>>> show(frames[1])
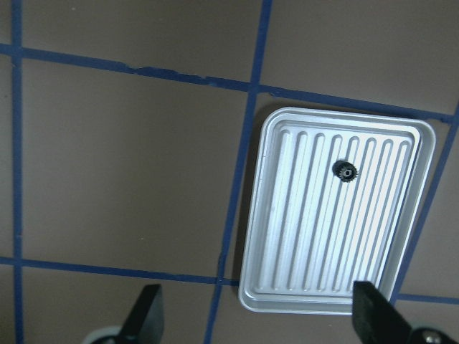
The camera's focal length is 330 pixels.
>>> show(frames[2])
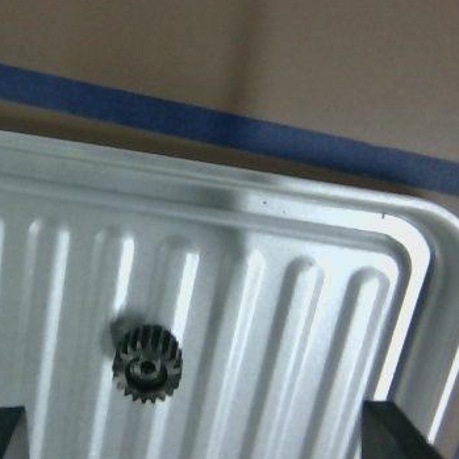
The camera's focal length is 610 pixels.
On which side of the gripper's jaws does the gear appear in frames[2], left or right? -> Left.
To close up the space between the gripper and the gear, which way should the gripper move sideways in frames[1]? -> Right.
